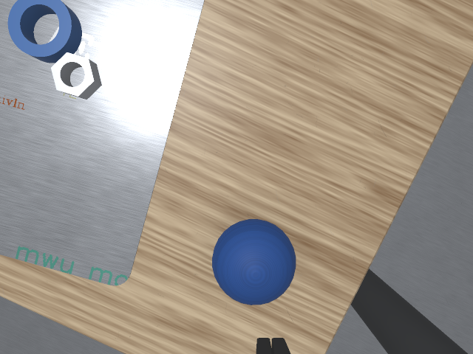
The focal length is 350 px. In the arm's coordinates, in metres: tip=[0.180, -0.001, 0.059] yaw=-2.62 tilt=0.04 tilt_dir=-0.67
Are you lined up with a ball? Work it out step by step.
Ball: pixel (253, 262)
Going straight down, the gripper lands at: (257, 265)
Gap right in the picture: about -0.002 m
Gap up in the picture: about 0.002 m
Picture right, in the arm's axes = (cos(yaw), sin(yaw)) = (cos(-2.62), sin(-2.62)) = (-0.867, -0.498)
Picture up, in the arm's axes = (-sin(yaw), cos(yaw)) = (0.498, -0.867)
Move = gap right * picture right + gap up * picture up = -0.002 * (-0.867, -0.498) + 0.002 * (0.498, -0.867) = (0.003, -0.001) m
Goal = tip + move = (0.180, -0.001) + (0.003, -0.001) = (0.183, -0.002) m
Length of the move = sqrt(0.003^2 + (-0.001)^2) = 0.003 m
Lined up (within 0.02 m)? 0.003 < 0.02, so yes
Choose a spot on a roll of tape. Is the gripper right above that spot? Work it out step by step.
Roll of tape: pixel (27, 21)
Going straight down, the gripper lands at: (257, 265)
Gap right in the picture: about -0.190 m
Gap up in the picture: about 0.189 m
Picture right, in the arm's axes = (cos(yaw), sin(yaw)) = (cos(-2.62), sin(-2.62)) = (-0.867, -0.498)
Picture up, in the arm's axes = (-sin(yaw), cos(yaw)) = (0.498, -0.867)
Move = gap right * picture right + gap up * picture up = -0.190 * (-0.867, -0.498) + 0.189 * (0.498, -0.867) = (0.259, -0.069) m
Goal = tip + move = (0.180, -0.001) + (0.259, -0.069) = (0.439, -0.070) m
Length of the move = sqrt(0.259^2 + (-0.069)^2) = 0.268 m
Lined up (within 0.02 m)? 0.268 >= 0.02, so no
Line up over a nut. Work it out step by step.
Nut: pixel (66, 70)
Going straight down, the gripper lands at: (257, 265)
Gap right in the picture: about -0.159 m
Gap up in the picture: about 0.149 m
Picture right, in the arm's axes = (cos(yaw), sin(yaw)) = (cos(-2.62), sin(-2.62)) = (-0.867, -0.498)
Picture up, in the arm's axes = (-sin(yaw), cos(yaw)) = (0.498, -0.867)
Move = gap right * picture right + gap up * picture up = -0.159 * (-0.867, -0.498) + 0.149 * (0.498, -0.867) = (0.212, -0.050) m
Goal = tip + move = (0.180, -0.001) + (0.212, -0.050) = (0.392, -0.051) m
Length of the move = sqrt(0.212^2 + (-0.050)^2) = 0.218 m
Lined up before moving (within 0.02 m)? 0.218 >= 0.02, so no
